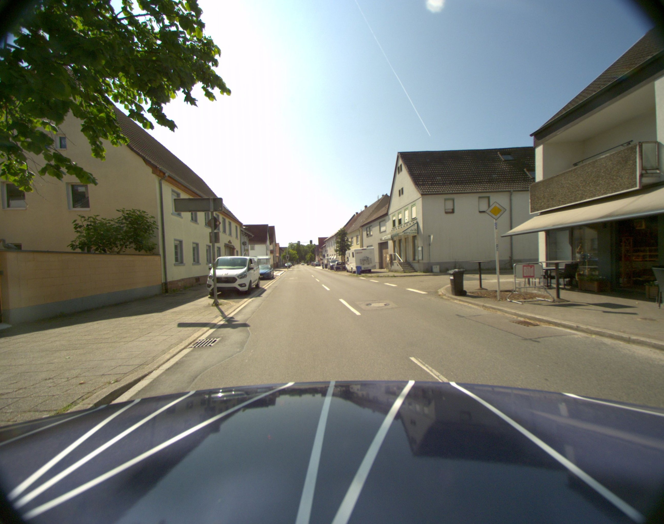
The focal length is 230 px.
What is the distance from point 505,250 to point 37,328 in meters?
26.9

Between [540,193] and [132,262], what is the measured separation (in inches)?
687

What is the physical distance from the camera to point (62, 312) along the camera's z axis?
23.8 ft

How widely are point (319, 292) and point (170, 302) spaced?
6.91 meters

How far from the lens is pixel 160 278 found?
12.3 m

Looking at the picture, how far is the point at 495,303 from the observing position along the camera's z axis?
297 inches

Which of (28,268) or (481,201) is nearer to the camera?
(28,268)

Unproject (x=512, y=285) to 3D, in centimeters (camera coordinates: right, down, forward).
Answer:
(833, 99, 1084)

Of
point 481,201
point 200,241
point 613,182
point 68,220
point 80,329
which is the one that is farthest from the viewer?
point 481,201

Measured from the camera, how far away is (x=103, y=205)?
463 inches

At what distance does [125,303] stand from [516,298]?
48.9ft

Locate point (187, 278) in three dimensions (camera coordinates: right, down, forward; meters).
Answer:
(-9.84, 0.96, 15.75)

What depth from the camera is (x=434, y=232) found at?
20.3m

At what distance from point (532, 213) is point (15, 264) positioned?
56.3 feet

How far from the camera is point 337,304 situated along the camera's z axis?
894 centimetres

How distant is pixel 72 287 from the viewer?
7.62 metres

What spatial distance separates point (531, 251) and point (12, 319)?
95.2 ft

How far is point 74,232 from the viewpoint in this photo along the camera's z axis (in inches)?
407

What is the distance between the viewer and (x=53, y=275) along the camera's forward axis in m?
7.05

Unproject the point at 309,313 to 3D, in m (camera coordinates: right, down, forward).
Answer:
(-0.78, 1.59, 7.60)

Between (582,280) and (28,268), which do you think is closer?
(28,268)

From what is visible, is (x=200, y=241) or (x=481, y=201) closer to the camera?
(x=200, y=241)

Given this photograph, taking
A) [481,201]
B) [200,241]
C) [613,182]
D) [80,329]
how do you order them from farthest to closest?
1. [481,201]
2. [200,241]
3. [613,182]
4. [80,329]
